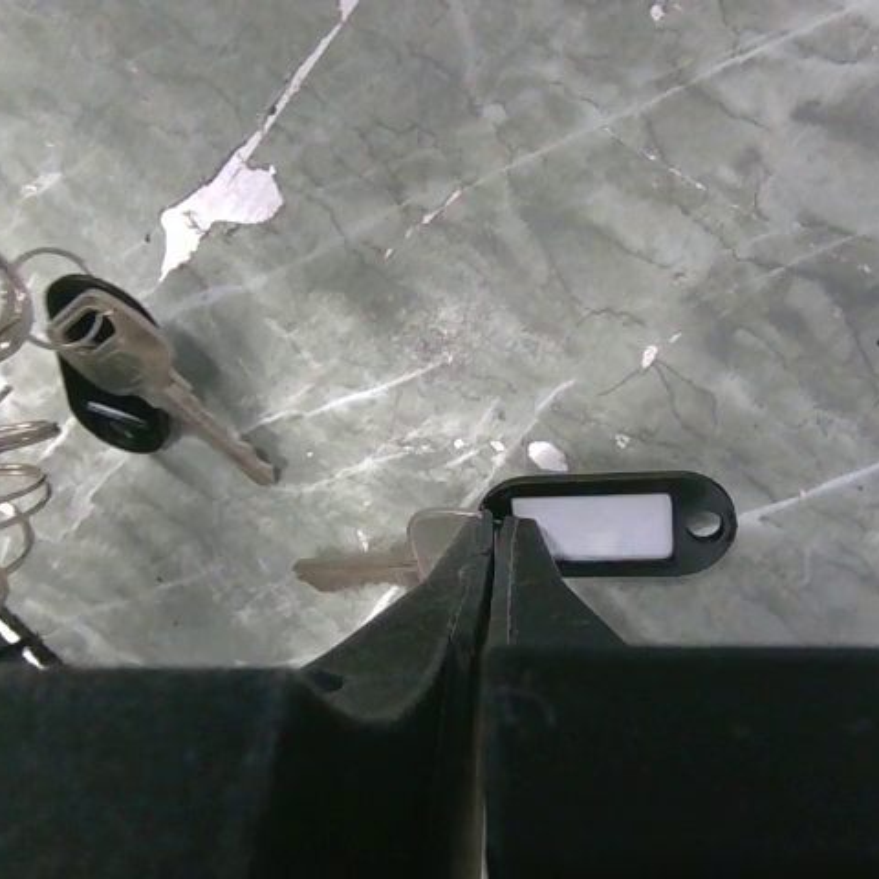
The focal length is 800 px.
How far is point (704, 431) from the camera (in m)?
0.15
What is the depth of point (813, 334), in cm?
14.2
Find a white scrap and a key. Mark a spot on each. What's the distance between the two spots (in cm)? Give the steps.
White scrap: at (544, 453), depth ≈ 15.9 cm
Key: at (129, 361), depth ≈ 15.2 cm
Offset in the image plane ≈ 8.2 cm
Depth offset = 15.9 - 15.2 = 0.7 cm
Straight-line distance = √(offset in the image plane² + depth offset²) = √(8.2² + 0.7²) = 8.2 cm
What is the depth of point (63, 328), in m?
0.15
